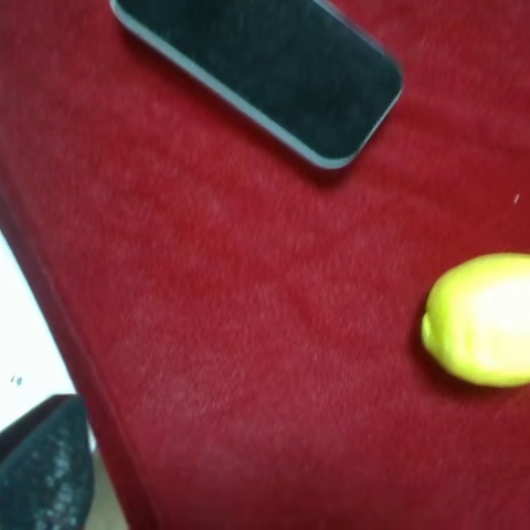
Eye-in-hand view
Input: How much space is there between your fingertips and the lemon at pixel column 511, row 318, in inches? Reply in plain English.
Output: The lemon at pixel column 511, row 318 is located 7.7 in from the end effector's fingertips.
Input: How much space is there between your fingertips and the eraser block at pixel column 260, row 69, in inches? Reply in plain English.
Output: The eraser block at pixel column 260, row 69 is located 8.3 in from the end effector's fingertips.
